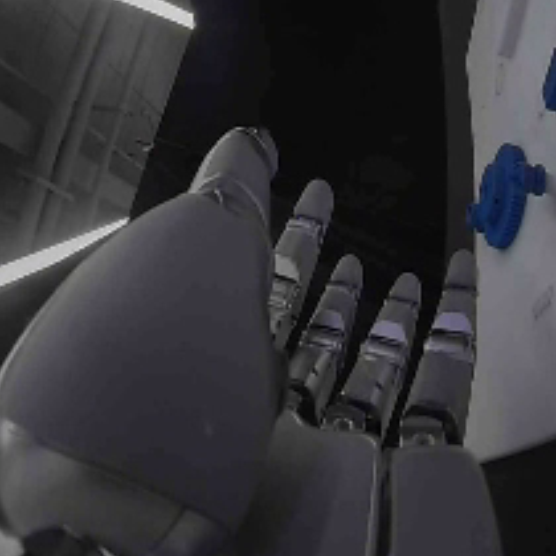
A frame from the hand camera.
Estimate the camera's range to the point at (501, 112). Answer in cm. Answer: 26.4
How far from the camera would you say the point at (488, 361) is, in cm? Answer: 23.8
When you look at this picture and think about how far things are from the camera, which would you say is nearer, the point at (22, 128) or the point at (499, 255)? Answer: point at (499, 255)
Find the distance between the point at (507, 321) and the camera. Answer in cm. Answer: 22.3
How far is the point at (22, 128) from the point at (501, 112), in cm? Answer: 245.7
